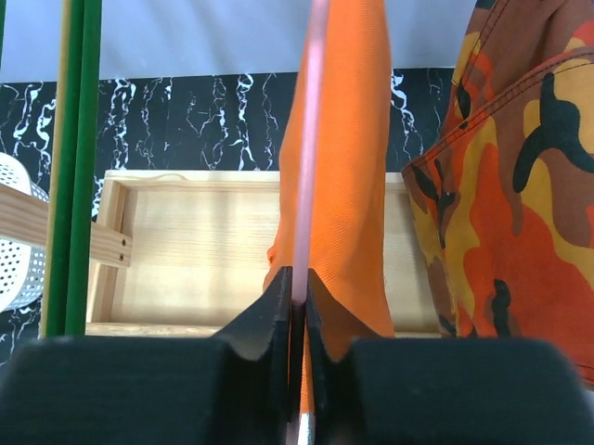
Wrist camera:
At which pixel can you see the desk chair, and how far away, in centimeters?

I can't answer that: there isn't a desk chair in the photo.

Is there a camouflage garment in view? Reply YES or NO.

YES

